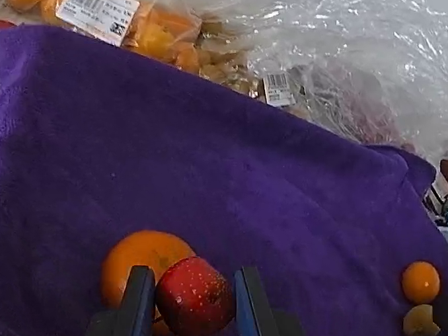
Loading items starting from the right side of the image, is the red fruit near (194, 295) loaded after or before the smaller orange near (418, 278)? After
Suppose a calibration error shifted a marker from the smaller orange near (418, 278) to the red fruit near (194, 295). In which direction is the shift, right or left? Left
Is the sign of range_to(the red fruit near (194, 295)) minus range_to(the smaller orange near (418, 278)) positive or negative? Negative
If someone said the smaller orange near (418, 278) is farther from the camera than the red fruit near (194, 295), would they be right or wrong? Right
